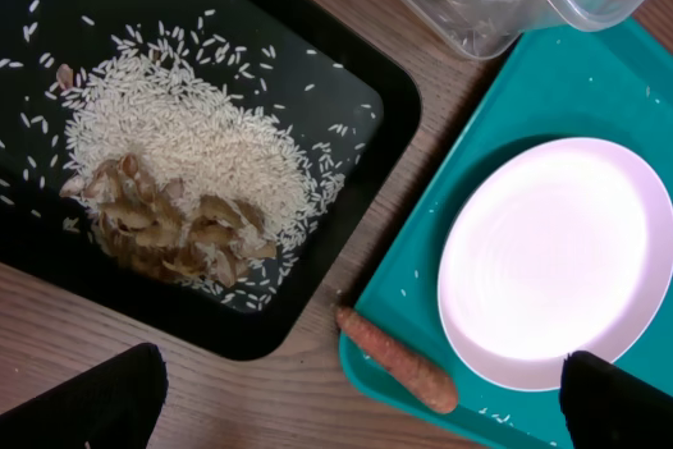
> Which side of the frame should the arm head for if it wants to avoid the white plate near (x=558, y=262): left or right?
left
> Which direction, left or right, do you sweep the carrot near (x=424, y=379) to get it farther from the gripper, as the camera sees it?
right
